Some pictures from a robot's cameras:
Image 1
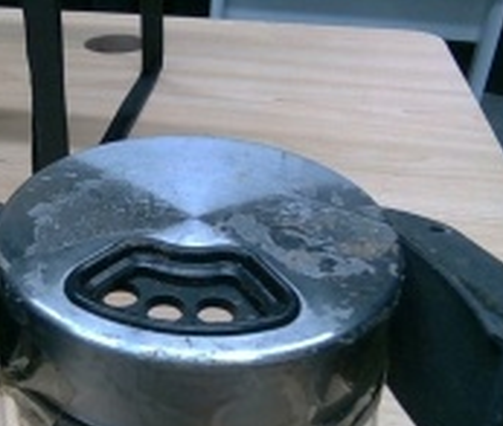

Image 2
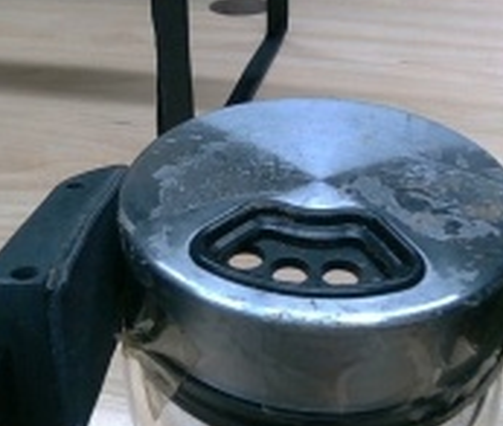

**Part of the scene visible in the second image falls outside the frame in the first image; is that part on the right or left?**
left

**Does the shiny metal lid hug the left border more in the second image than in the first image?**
no

